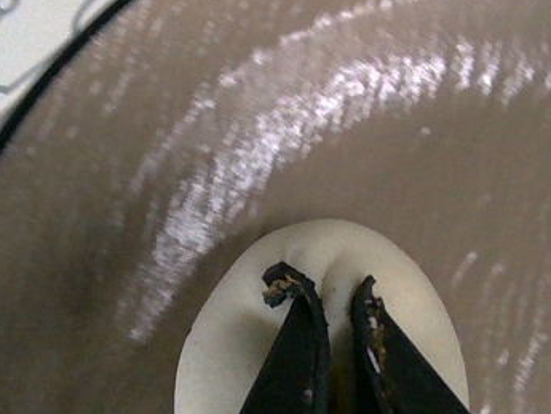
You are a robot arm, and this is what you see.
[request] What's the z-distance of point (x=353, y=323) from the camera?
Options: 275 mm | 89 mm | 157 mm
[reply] 89 mm
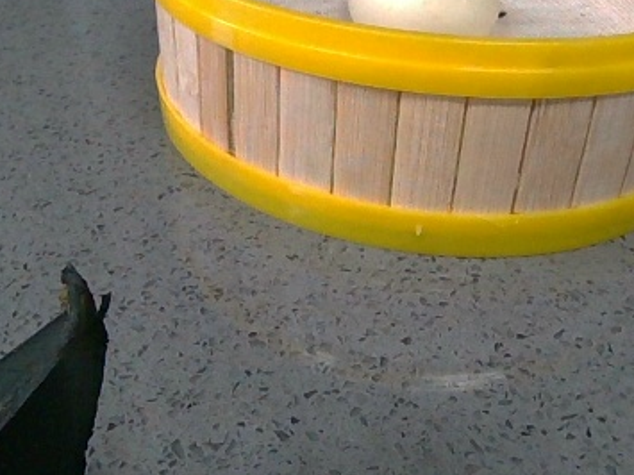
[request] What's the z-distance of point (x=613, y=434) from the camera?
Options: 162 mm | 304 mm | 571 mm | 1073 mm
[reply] 162 mm
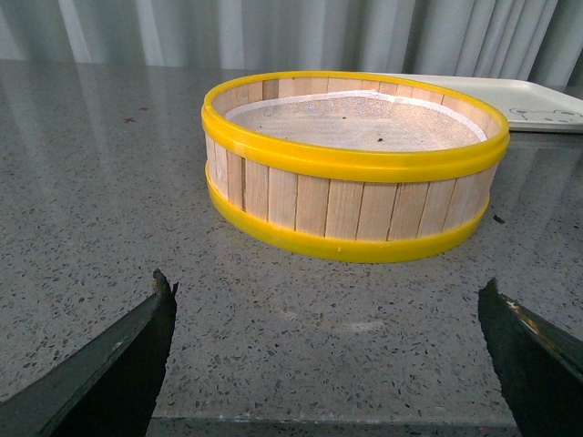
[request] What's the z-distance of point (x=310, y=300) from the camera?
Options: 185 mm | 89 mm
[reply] 185 mm
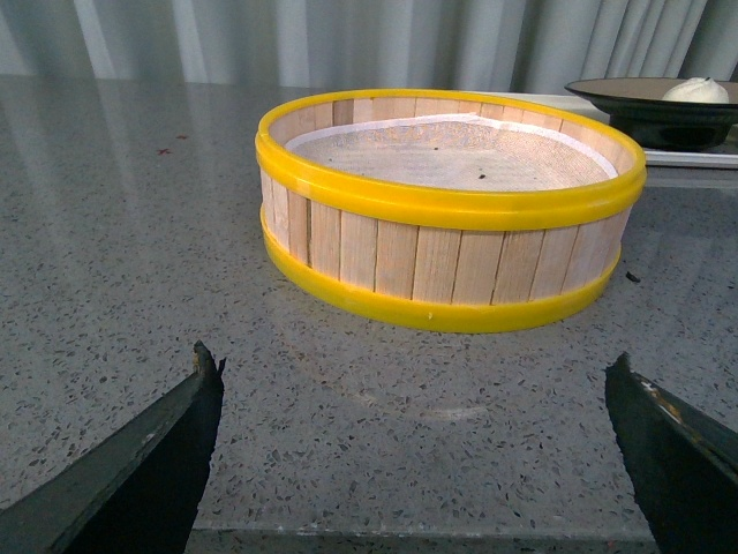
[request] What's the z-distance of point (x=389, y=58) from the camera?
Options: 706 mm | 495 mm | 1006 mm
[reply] 706 mm
